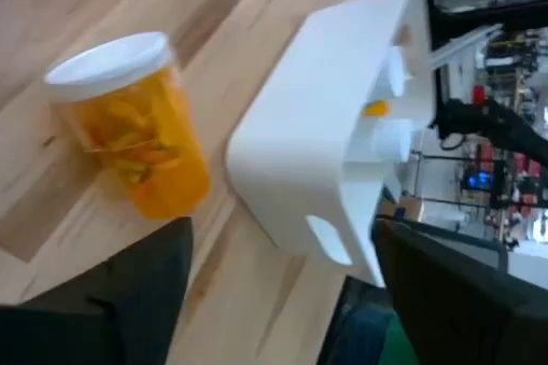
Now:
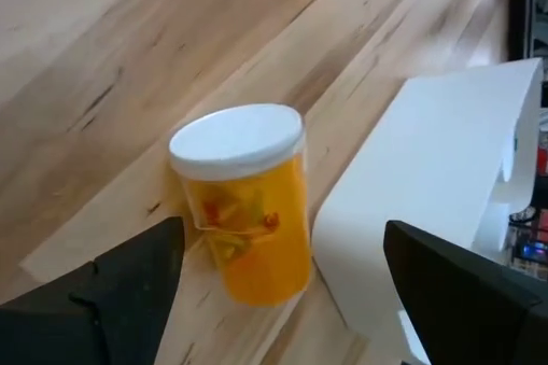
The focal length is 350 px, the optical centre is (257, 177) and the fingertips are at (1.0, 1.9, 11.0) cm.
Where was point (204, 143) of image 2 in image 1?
[77, 69]
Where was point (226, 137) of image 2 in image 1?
[99, 60]
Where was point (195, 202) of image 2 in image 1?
[76, 125]
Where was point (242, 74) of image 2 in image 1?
[123, 9]
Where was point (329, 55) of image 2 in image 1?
out of view
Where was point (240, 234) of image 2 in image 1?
[139, 159]
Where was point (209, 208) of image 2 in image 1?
[91, 129]
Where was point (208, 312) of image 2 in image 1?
[129, 233]
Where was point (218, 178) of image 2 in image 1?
[90, 96]
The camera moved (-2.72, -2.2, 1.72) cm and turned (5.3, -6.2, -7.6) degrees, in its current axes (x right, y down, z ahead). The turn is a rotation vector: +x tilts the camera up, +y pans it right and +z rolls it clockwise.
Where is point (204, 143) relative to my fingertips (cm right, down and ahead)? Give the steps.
Same point in image 1: (77, 69)
Lens distortion: small
Corrected for the turn = (77, 69) rotated by (-5.3, 6.2, 7.6) degrees = (139, 89)
Disparity in x = 139 − 204 = -65 px
Pixels from centre = 139 − 257 = -118 px
Depth = (focal length × move right − pixels from centre × move ahead) / disparity = (350 × (-2.72) − (-118) × 1.72) / (-65) = (-952 − (-202.96)) / (-65) = -749.04 / (-65) = 11.5 cm
Right of the camera = (x − centre x) × depth / focal length = (204 − 257) × 11.5 / 350 = -1.7 cm
Down from the camera = (y − centre y) × depth / focal length = (143 − 177) × 11.5 / 350 = -1.1 cm
From the fingertips = (right, down, depth) − fingertips = (-1.7, -1.1, 11.5) − (1.0, 1.9, 11.0) = (-2.7, -3.0, 0.5) cm
Between the fingers? no
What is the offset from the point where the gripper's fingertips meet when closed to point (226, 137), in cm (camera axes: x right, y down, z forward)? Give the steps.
Same point in image 1: (99, 60)
Lens distortion: small
Corrected for the turn = (99, 60) rotated by (-5.3, 6.2, 7.6) degrees = (160, 83)
Disparity in x = 160 − 226 = -66 px
Pixels from centre = 160 − 257 = -97 px
Depth = (focal length × move right − pixels from centre × move ahead) / disparity = (350 × (-2.72) − (-97) × 1.72) / (-66) = (-952 − (-166.84)) / (-66) = -785.16 / (-66) = 11.9 cm
Right of the camera = (x − centre x) × depth / focal length = (226 − 257) × 11.9 / 350 = -1.1 cm
Down from the camera = (y − centre y) × depth / focal length = (137 − 177) × 11.9 / 350 = -1.4 cm
From the fingertips = (right, down, depth) − fingertips = (-1.1, -1.4, 11.9) − (1.0, 1.9, 11.0) = (-2.1, -3.3, 0.9) cm
Between the fingers? no
